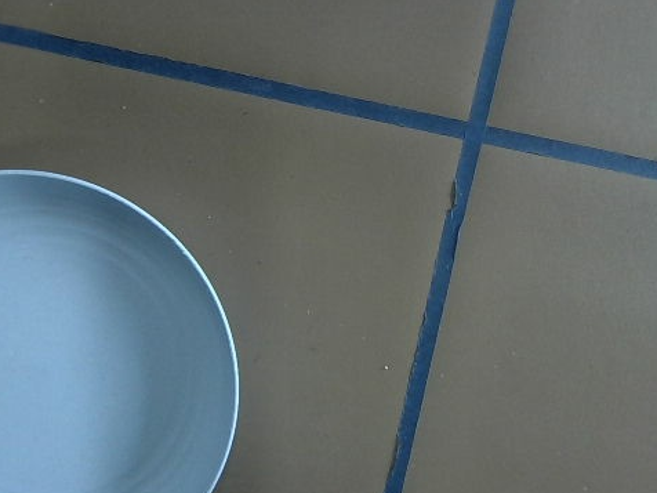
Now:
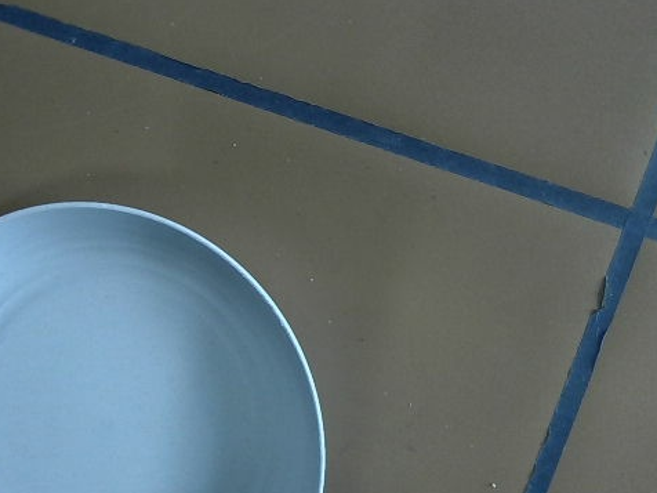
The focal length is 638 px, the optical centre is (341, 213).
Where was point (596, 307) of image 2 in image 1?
[450, 206]
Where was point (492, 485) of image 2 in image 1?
[385, 369]
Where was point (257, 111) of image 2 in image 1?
[140, 74]
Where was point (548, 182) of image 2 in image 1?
[398, 108]
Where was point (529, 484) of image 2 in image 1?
[415, 362]
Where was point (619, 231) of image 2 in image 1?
[460, 141]
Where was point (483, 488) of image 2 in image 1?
[378, 372]
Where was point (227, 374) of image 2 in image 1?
[145, 310]
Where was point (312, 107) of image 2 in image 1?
[189, 65]
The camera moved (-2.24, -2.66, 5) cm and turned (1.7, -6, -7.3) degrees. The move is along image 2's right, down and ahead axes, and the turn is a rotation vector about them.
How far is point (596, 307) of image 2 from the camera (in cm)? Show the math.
Match in image 1: (450, 206)
Lens distortion: small
With the camera's turn undone = (450, 206) rotated by (-1.7, 6, 7.3) degrees = (519, 244)
Disparity in x = 519 - 596 = -77 px
Pixels from centre = 519 - 341 = 178 px
Depth = (focal length * move right - pixels from centre * move ahead) / disparity = (638 * (-2.24) - 178 * 5) / (-77) = (-1429.12 - 890) / (-77) = -2319.12 / (-77) = 30.1 cm
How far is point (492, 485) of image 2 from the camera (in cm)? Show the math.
Match in image 1: (385, 369)
Lens distortion: small
With the camera's turn undone = (385, 369) rotated by (-1.7, 6, 7.3) degrees = (431, 400)
Disparity in y = 400 - 485 = -85 px
Pixels from centre = 400 - 213 = 187 px
Depth = (focal length * move down - pixels from centre * move ahead) / disparity = (638 * (-2.66) - 187 * 5) / (-85) = (-1697.08 - 935) / (-85) = -2632.08 / (-85) = 31.0 cm
